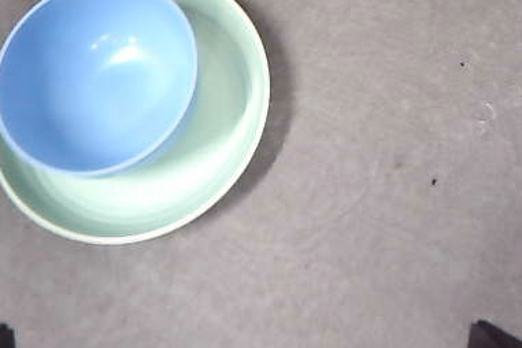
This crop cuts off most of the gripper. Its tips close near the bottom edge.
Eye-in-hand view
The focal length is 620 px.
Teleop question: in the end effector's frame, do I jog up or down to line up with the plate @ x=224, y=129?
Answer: Down.
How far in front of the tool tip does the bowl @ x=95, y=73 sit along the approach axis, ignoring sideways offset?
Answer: Around 34.1 cm.
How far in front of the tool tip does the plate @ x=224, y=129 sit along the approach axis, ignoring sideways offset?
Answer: Around 30.1 cm.
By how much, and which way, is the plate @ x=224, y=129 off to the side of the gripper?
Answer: Left: 1.2 cm.
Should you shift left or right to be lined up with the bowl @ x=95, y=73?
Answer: Left.
